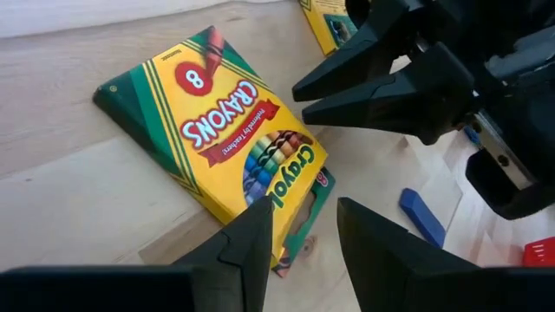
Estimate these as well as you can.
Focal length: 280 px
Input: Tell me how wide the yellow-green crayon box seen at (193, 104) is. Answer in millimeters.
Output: About 97 millimeters across.
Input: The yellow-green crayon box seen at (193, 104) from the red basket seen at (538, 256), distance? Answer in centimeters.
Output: About 38 centimeters.
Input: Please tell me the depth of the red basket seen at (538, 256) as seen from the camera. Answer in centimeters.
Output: Around 30 centimeters.
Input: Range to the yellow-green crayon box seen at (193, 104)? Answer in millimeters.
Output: Depth: 127 millimeters.
